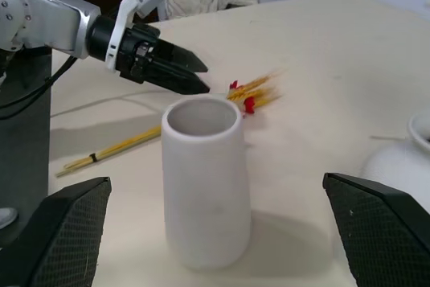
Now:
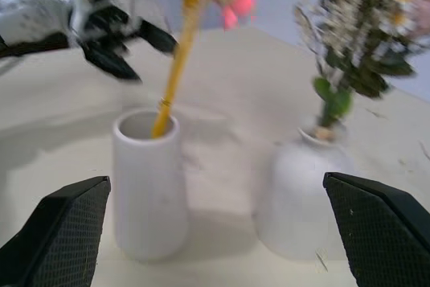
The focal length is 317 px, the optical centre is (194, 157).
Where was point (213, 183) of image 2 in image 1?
[287, 181]
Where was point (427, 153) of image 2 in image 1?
out of view
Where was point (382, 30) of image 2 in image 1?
out of view
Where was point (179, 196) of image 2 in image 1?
[238, 202]
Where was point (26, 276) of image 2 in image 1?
on the gripper
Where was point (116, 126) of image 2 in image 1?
[165, 118]
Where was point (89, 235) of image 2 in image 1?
on the gripper
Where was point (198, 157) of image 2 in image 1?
[272, 148]
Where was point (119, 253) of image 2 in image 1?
[171, 253]
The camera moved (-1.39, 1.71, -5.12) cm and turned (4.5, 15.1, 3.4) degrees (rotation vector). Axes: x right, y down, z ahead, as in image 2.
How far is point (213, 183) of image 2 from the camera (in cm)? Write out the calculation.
Match in image 1: (287, 181)
Lens distortion: small
Corrected for the turn = (287, 181) rotated by (-4.5, -15.1, -3.4) degrees = (203, 202)
Shift in y = 202 - 183 = 19 px
Pixels from centre = 202 - 157 = 45 px
Depth = (focal length * move down - pixels from centre * move ahead) / shift = (317 * 1.71 - 45 * (-5.12)) / 19 = (542.07 - (-230.4)) / 19 = 772.47 / 19 = 40.7 cm
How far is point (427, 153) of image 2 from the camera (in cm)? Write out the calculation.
Match in image 1: out of view, so can't triangulate
Estimated depth: about 48.1 cm
